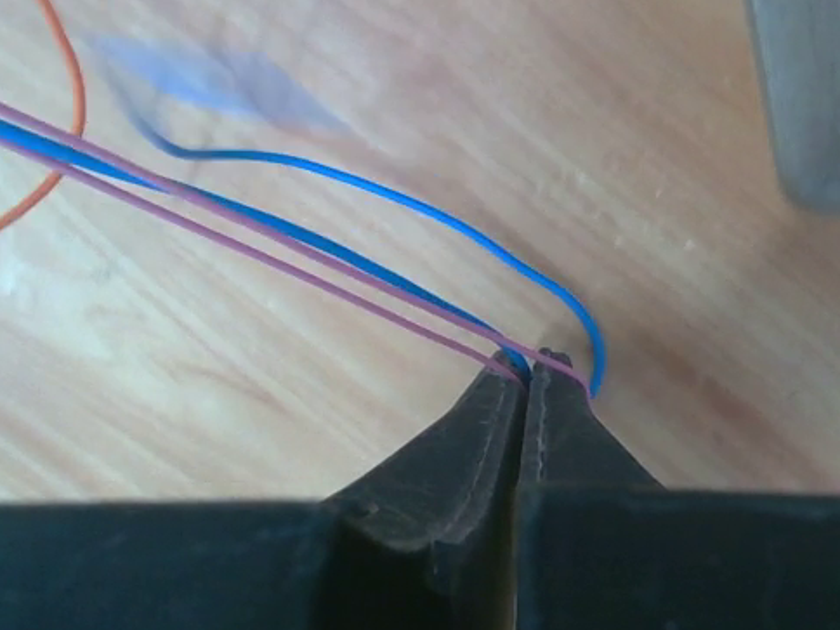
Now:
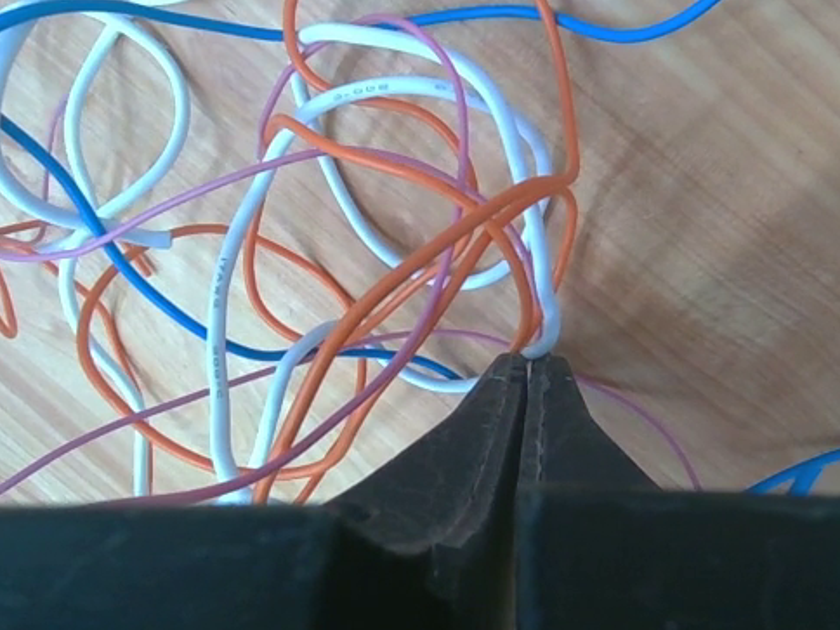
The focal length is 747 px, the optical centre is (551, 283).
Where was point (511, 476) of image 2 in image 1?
on the gripper
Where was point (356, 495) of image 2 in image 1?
on the gripper
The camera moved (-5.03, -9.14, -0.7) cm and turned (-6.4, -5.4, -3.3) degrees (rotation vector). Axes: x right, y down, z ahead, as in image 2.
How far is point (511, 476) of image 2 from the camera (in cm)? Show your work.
Match in image 1: it moves with the camera, so can't triangulate
Estimated depth ≈ 8.9 cm
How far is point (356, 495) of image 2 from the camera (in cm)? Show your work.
Match in image 1: it moves with the camera, so can't triangulate
Estimated depth ≈ 8.1 cm
